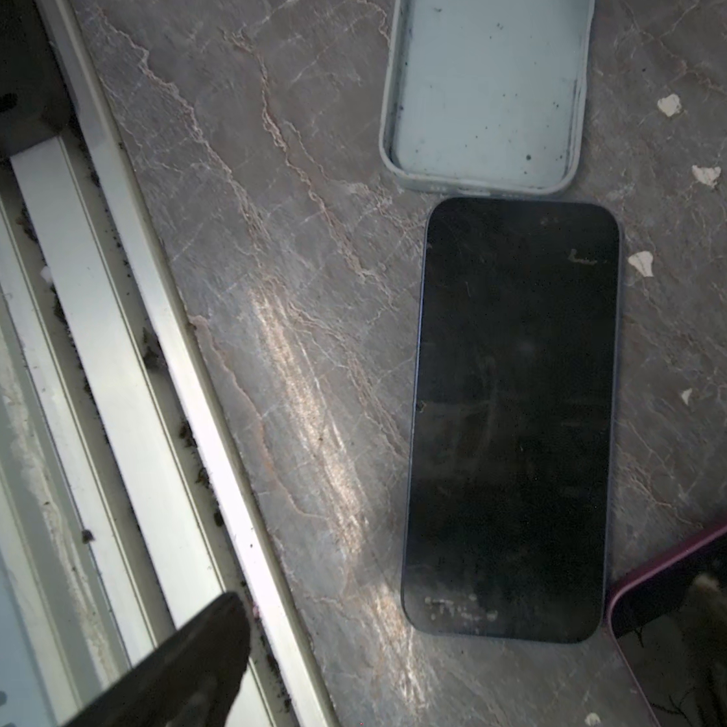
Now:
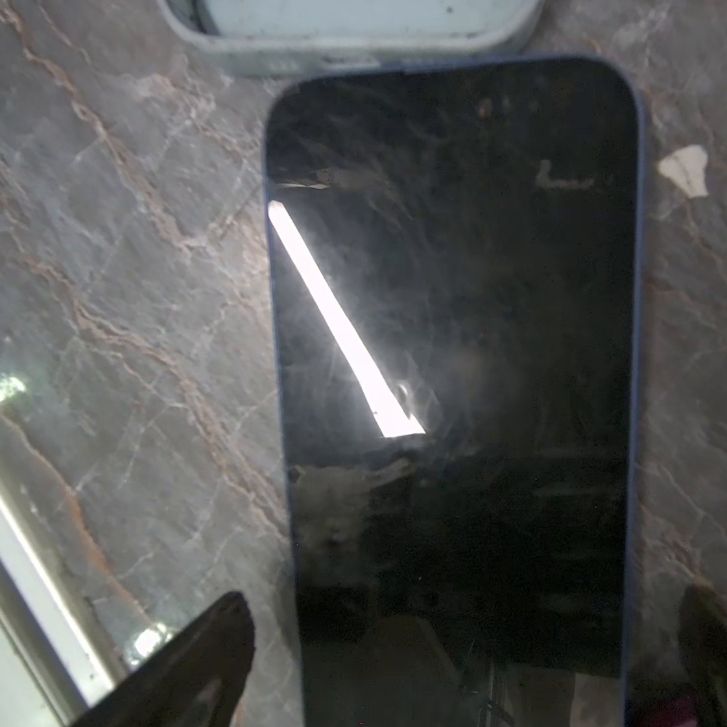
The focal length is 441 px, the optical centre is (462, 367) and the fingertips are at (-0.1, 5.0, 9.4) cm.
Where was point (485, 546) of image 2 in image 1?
[530, 454]
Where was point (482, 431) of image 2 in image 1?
[533, 386]
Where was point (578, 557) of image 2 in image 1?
[584, 464]
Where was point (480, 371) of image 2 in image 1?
[534, 352]
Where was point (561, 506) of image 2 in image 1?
[574, 432]
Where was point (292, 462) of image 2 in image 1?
[419, 398]
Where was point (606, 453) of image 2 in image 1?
[601, 403]
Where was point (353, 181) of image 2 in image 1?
[473, 249]
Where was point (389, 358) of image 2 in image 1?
[483, 342]
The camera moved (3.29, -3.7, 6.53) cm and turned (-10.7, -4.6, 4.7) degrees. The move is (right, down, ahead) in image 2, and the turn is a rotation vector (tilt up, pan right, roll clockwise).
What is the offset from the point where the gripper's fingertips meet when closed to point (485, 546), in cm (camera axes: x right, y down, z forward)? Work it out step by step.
In image 1: (530, 454)
Lens distortion: small
With the camera's turn undone = (530, 454) rotated by (10.7, 4.6, -4.7) degrees = (569, 364)
Disparity in y = 364 - 546 = -182 px
Pixels from centre = 364 - 367 = -3 px
Depth = (focal length * move down - pixels from centre * move ahead) / disparity = (441 * (-3.7) - (-3) * 6.53) / (-182) = (-1631.7 - (-19.59)) / (-182) = -1612.11 / (-182) = 8.9 cm
Right of the camera ≈ 0.4 cm
Down from the camera ≈ 3.4 cm
From the fingertips = (right, down, depth) - fingertips = (0.4, 3.4, 8.9) - (-0.1, 5.0, 9.4) = (0.5, -1.6, -0.5) cm
Between the fingers? maybe
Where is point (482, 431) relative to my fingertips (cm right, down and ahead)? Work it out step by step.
In image 1: (533, 386)
Lens distortion: small
With the camera's turn undone = (533, 386) rotated by (10.7, 4.6, -4.7) degrees = (569, 295)
Disparity in y = 295 - 431 = -136 px
Pixels from centre = 295 - 367 = -72 px
Depth = (focal length * move down - pixels from centre * move ahead) / disparity = (441 * (-3.7) - (-72) * 6.53) / (-136) = (-1631.7 - (-470.16)) / (-136) = -1161.54 / (-136) = 8.5 cm
Right of the camera = (x - centre x) * depth / focal length = (482 - 462) * 8.5 / 441 = 0.4 cm
Down from the camera = (y - centre y) * depth / focal length = (431 - 367) * 8.5 / 441 = 1.2 cm
From the fingertips = (right, down, depth) - fingertips = (0.4, 1.2, 8.5) - (-0.1, 5.0, 9.4) = (0.5, -3.8, -0.9) cm
Between the fingers? no
